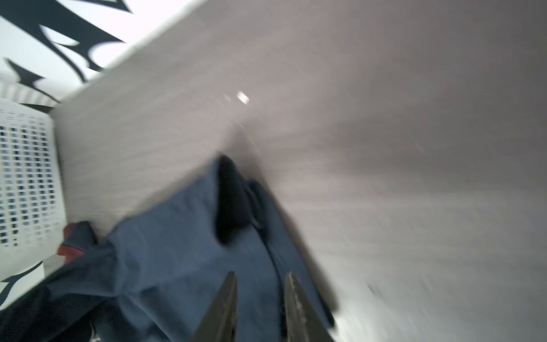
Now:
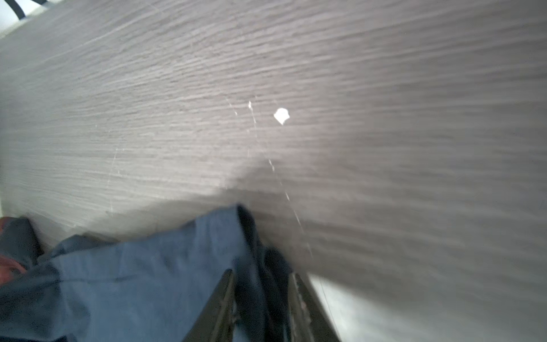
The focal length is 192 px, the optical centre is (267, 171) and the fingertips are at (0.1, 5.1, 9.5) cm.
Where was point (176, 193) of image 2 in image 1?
[192, 163]
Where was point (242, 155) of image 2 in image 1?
[227, 127]
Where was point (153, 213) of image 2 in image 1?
[179, 182]
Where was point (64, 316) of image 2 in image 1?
[122, 272]
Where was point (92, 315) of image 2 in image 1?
[141, 268]
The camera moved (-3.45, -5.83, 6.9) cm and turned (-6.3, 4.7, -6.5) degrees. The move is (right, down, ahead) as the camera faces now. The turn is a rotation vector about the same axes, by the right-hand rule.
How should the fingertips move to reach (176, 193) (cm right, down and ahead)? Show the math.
Same point in image 1: (192, 163)
Lens distortion: small
With the camera's turn undone = (192, 163) rotated by (6.3, -4.7, 6.5) degrees = (175, 131)
Disparity in y = 131 − 193 = -62 px
Pixels from centre = 131 − 171 = -40 px
Depth = (focal length × move down − pixels from centre × move ahead) ÷ disparity = (192 × (-5.83) − (-40) × 6.9) ÷ (-62) = (-1119.36 − (-276)) ÷ (-62) = -843.36 ÷ (-62) = 13.6 cm
Right of the camera = (x − centre x) × depth ÷ focal length = (176 − 267) × 13.6 ÷ 192 = -6.4 cm
Down from the camera = (y − centre y) × depth ÷ focal length = (193 − 171) × 13.6 ÷ 192 = 1.6 cm
From the fingertips = (right, down, depth) − fingertips = (-6.4, 1.6, 13.6) − (0.1, 5.1, 9.5) = (-6.5, -3.5, 4.1) cm
Is that point where the fingertips would close? no
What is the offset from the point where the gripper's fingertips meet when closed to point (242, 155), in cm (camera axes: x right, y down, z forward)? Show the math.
Same point in image 1: (227, 127)
Lens distortion: small
With the camera's turn undone = (227, 127) rotated by (6.3, -4.7, 6.5) degrees = (215, 98)
Disparity in y = 98 − 155 = -57 px
Pixels from centre = 98 − 171 = -73 px
Depth = (focal length × move down − pixels from centre × move ahead) ÷ disparity = (192 × (-5.83) − (-73) × 6.9) ÷ (-57) = (-1119.36 − (-503.7)) ÷ (-57) = -615.66 ÷ (-57) = 10.8 cm
Right of the camera = (x − centre x) × depth ÷ focal length = (242 − 267) × 10.8 ÷ 192 = -1.4 cm
Down from the camera = (y − centre y) × depth ÷ focal length = (155 − 171) × 10.8 ÷ 192 = -0.9 cm
From the fingertips = (right, down, depth) − fingertips = (-1.4, -0.9, 10.8) − (0.1, 5.1, 9.5) = (-1.5, -6.0, 1.3) cm
Is that point where the fingertips would close? no
